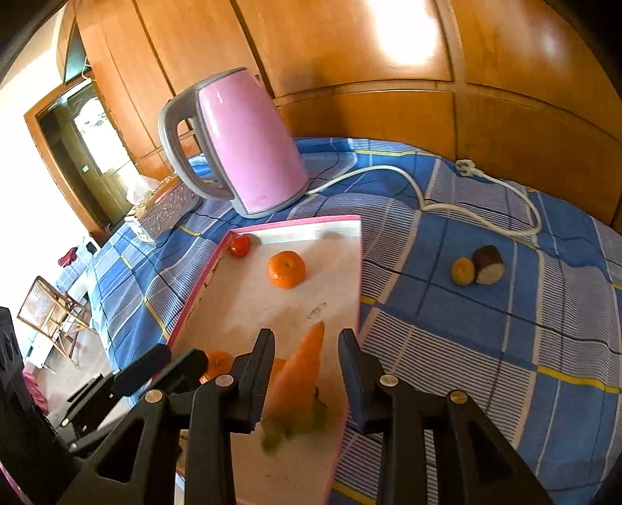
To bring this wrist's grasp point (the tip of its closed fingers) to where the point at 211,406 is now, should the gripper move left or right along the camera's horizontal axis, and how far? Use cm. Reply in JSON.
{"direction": "left", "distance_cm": 3.1}

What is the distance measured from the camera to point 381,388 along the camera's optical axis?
0.239 feet

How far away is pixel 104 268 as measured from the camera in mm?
524

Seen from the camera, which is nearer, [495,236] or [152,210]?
[495,236]

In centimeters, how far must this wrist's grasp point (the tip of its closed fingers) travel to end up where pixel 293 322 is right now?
10.1

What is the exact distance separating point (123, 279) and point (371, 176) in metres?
0.540

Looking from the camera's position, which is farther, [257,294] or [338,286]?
[257,294]

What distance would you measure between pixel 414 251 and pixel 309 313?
136mm

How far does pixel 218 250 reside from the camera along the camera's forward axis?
30.3cm

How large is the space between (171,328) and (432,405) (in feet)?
0.942

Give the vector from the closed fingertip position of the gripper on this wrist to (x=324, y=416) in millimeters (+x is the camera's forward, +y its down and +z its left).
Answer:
(18, 67, -12)

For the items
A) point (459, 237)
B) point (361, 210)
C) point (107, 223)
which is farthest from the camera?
point (107, 223)

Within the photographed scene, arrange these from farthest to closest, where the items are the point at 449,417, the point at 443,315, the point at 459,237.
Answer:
the point at 459,237 > the point at 443,315 > the point at 449,417

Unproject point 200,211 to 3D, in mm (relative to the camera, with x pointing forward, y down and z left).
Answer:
(498, -136, 239)

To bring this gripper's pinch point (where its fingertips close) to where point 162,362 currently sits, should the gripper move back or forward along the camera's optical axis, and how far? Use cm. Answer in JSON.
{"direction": "forward", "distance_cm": 1.9}

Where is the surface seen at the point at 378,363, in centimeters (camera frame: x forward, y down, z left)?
(9.0, 3.8, -3.0)

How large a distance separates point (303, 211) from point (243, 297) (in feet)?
0.497

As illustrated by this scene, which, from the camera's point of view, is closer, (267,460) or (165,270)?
(267,460)

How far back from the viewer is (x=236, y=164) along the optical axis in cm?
31.2

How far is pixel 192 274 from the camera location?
324 mm

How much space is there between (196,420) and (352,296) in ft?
0.626

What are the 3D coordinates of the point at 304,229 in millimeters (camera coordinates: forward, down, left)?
(295, -51, 1)

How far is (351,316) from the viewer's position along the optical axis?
21.4 cm

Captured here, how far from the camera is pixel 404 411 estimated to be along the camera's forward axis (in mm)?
61

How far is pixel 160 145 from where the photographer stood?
79.4cm

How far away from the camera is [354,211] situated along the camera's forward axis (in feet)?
0.999
